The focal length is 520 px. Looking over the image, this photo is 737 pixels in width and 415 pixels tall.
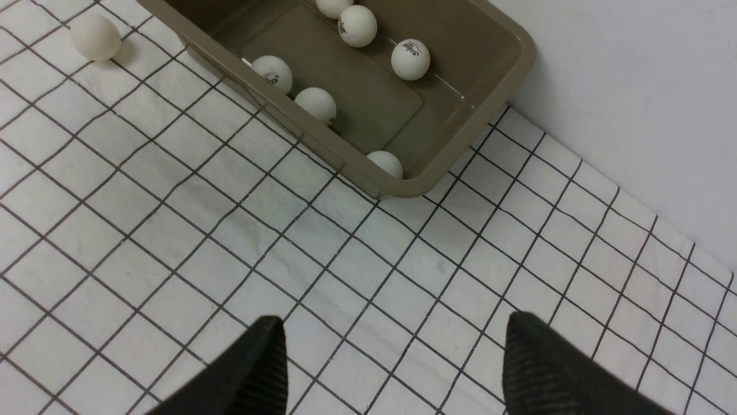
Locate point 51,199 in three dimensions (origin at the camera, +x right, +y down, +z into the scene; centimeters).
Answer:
(-27.0, -1.4, 43.2)

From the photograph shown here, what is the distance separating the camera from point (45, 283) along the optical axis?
407 mm

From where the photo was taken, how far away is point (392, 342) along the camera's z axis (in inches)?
17.75

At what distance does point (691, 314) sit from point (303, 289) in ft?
1.283

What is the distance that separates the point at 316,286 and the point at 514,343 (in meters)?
0.355

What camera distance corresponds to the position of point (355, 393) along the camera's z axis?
42.7cm

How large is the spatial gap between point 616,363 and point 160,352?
0.401 meters

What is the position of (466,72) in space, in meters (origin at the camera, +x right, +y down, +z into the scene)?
(0.090, -0.151, 0.548)

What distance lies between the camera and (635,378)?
490 millimetres

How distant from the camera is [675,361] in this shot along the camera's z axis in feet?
1.660

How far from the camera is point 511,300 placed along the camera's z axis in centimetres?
49.2

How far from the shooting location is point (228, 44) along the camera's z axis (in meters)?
0.521

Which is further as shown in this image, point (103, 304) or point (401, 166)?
point (401, 166)

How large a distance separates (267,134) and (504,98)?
22.3cm

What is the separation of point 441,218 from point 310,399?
0.206m

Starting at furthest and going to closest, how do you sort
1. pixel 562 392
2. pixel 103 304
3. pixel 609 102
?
1. pixel 609 102
2. pixel 103 304
3. pixel 562 392

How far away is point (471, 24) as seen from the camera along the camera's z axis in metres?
0.512

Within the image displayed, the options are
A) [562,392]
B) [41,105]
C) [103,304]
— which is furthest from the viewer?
[41,105]

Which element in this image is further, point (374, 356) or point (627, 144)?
point (627, 144)

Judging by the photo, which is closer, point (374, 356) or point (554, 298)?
point (374, 356)

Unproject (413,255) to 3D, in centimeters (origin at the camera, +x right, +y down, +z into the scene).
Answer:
(3.1, 3.6, 48.7)

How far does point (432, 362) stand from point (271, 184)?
21.4 centimetres

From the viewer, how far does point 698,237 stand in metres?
0.558
